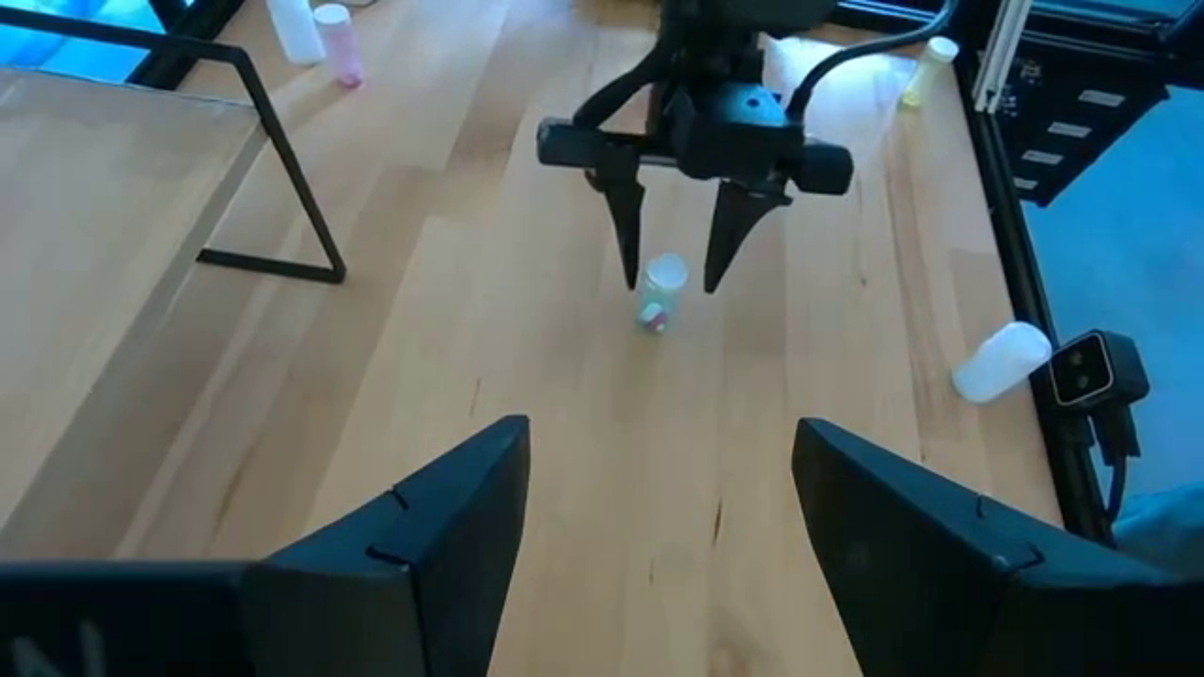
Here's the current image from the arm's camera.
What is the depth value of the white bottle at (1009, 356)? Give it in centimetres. Maybe 39.8 centimetres.
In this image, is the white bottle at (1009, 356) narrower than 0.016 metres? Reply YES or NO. NO
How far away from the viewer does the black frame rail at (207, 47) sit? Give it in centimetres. Looks like 27.8 centimetres.
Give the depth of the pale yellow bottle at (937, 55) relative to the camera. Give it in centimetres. Looks like 56.3 centimetres.
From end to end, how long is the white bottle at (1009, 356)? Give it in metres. Roughly 0.066 metres.
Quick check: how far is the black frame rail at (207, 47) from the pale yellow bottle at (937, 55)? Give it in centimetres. ~58.4 centimetres
